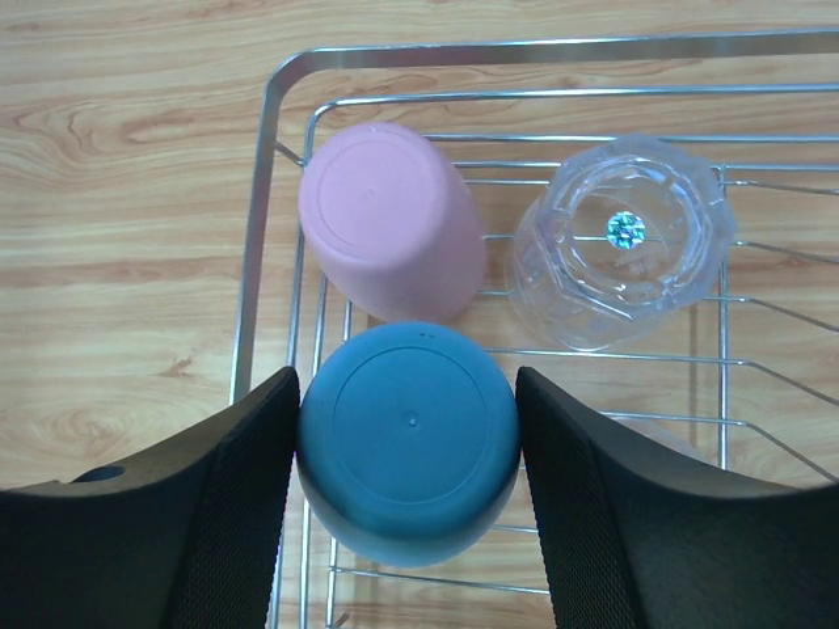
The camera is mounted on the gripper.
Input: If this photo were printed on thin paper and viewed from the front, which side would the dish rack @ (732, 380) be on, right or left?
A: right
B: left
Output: A
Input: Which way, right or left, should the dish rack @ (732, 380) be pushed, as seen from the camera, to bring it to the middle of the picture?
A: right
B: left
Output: B
